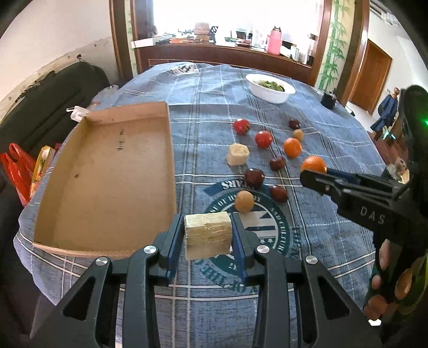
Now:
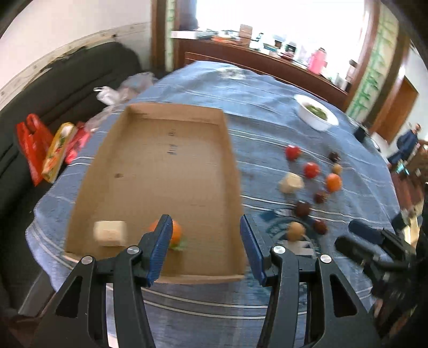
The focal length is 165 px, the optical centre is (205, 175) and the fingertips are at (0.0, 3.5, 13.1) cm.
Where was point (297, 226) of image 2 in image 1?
[247, 195]
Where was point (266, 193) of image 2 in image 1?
[211, 168]
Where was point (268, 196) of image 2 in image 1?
[213, 171]
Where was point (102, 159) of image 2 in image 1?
[62, 165]
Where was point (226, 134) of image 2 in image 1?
[168, 123]
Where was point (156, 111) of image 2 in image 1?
[108, 116]
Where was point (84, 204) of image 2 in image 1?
[49, 203]
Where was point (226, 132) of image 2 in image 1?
[169, 121]
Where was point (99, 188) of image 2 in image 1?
[61, 188]
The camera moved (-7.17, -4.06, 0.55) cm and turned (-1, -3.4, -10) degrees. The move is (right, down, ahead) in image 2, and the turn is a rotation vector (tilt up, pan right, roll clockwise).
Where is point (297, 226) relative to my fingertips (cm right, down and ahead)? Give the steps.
Match in image 1: (247, 195)
Lens distortion: too large to triangulate
Depth: about 19.6 cm
Right of the camera: about 12.8 cm
Down from the camera: about 7.1 cm
Offset = (right, down, depth) - fingertips = (12.8, 7.1, 19.6) - (0.0, 3.5, 13.1) = (12.8, 3.6, 6.5) cm
If I closed now, would that point be between the fingertips? no
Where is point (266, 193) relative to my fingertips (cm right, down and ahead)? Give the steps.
Match in image 1: (211, 168)
Lens distortion: too large to triangulate
Depth: about 25.0 cm
Right of the camera: about 9.7 cm
Down from the camera: about 2.8 cm
Offset = (right, down, depth) - fingertips = (9.7, 2.8, 25.0) - (0.0, 3.5, 13.1) = (9.7, -0.7, 11.9) cm
If I closed now, would that point be between the fingertips? no
